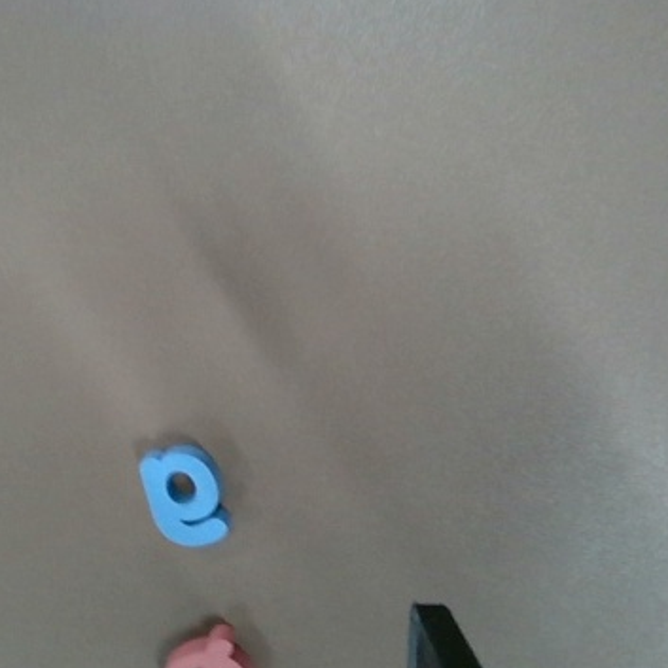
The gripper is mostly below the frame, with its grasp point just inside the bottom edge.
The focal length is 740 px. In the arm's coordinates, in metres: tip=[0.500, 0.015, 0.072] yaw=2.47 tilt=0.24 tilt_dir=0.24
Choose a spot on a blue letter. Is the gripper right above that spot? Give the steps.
Blue letter: pixel (190, 517)
Spot straight below the gripper: (243, 484)
Error right in the image ≈ -0.016 m
Error up in the image ≈ -0.009 m
Image right, in the arm's axes = (cos(yaw), sin(yaw)) = (cos(2.47), sin(2.47)) = (-0.783, 0.622)
Image up, in the arm's axes = (-sin(yaw), cos(yaw)) = (-0.622, -0.783)
Move = error right × image right + error up × image up = -0.016 × (-0.783, 0.622) + (-0.009) × (-0.622, -0.783) = (0.018, -0.003) m
New position = tip + move = (0.500, 0.015) + (0.018, -0.003) = (0.518, 0.012) m
Distance to move = √(0.018² + (-0.003)²) = 0.018 m
Lined up (within 0.02 m)? 0.018 < 0.02, so yes
